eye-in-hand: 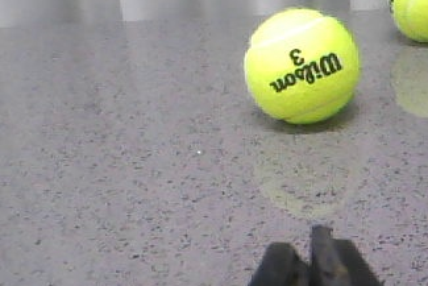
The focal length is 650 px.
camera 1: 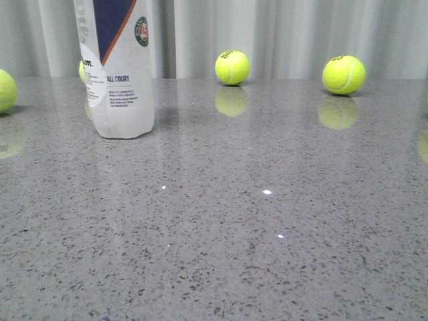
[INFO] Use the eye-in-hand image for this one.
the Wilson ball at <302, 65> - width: 6.6 cm
